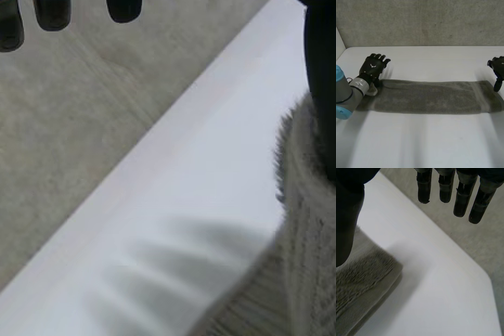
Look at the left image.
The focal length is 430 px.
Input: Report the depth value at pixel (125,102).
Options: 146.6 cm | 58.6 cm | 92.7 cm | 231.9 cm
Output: 58.6 cm
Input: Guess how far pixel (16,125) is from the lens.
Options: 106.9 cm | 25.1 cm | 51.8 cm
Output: 51.8 cm
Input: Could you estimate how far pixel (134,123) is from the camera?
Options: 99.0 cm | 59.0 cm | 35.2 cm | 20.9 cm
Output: 59.0 cm
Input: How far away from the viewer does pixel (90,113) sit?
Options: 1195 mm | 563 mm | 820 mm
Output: 563 mm
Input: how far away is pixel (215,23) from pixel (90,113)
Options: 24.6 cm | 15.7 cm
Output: 24.6 cm
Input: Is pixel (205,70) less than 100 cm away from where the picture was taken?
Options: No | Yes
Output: Yes
